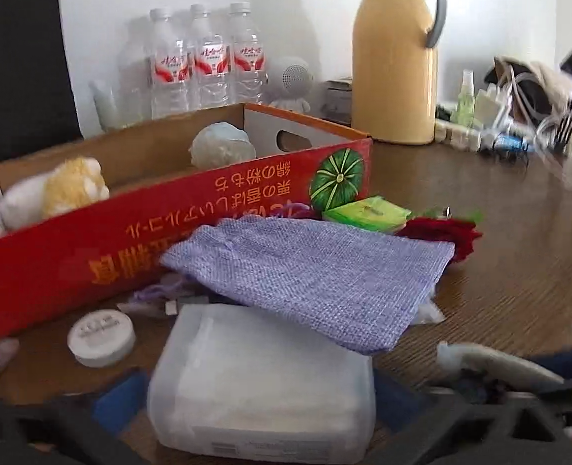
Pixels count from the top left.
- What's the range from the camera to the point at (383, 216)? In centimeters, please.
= 28.2
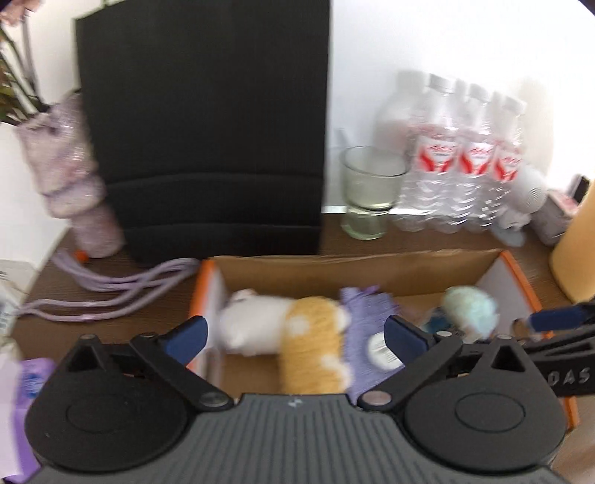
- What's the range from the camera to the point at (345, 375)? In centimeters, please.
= 19.7
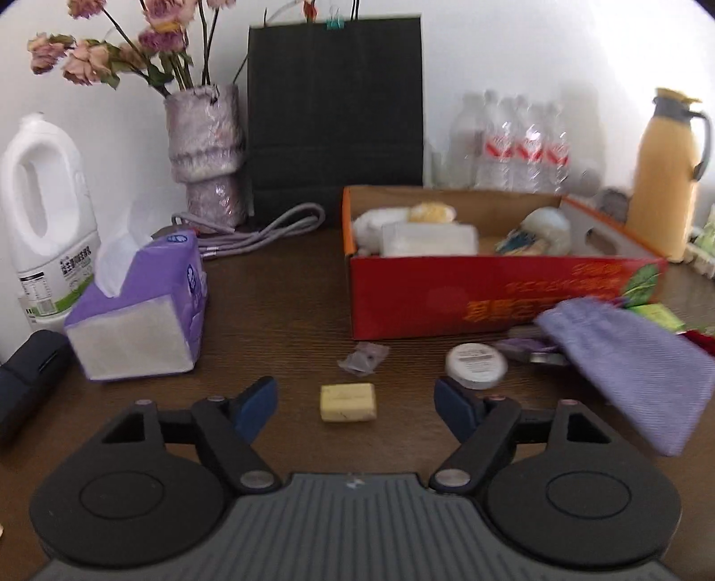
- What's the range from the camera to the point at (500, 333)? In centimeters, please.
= 25.2
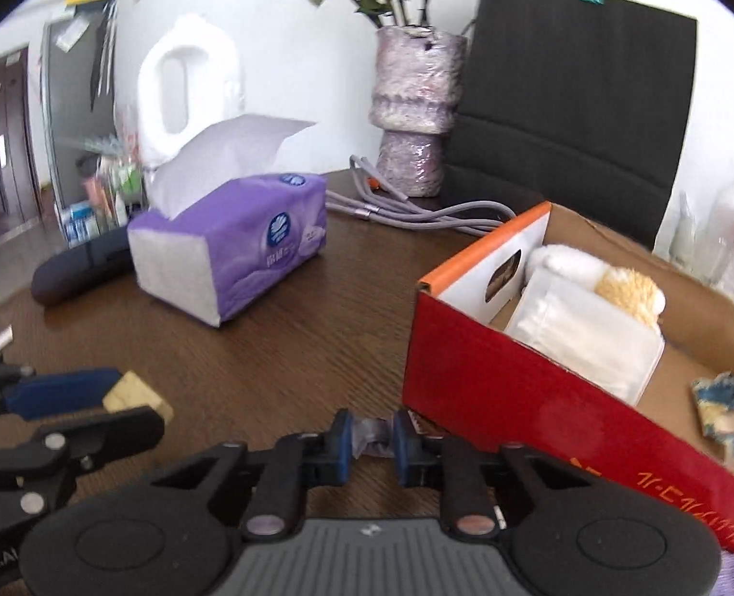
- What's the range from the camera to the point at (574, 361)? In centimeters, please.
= 15.6
